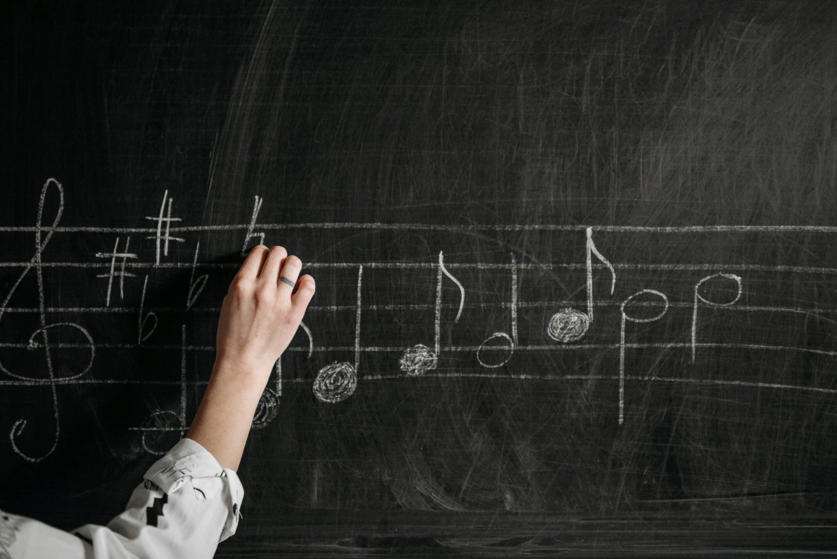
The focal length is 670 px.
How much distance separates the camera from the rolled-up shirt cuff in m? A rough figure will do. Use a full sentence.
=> The rolled-up shirt cuff is at a depth of 0.68 m.
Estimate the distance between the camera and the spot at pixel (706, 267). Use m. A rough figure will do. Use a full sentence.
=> From the viewpoint of this photo, the spot at pixel (706, 267) is 0.83 m away.
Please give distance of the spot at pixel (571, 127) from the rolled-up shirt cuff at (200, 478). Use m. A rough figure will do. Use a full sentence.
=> Measured point to point, the spot at pixel (571, 127) and the rolled-up shirt cuff at (200, 478) are 0.59 m apart.
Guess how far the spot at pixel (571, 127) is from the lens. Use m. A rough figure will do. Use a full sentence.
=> The camera sees the spot at pixel (571, 127) at a depth of 0.83 m.
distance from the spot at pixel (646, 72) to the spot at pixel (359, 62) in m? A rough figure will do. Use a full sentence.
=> The 3D distance between the spot at pixel (646, 72) and the spot at pixel (359, 62) comes to 0.36 m.
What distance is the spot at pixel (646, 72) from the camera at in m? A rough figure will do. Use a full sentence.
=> The estimated depth of the spot at pixel (646, 72) from the camera is 0.82 m.
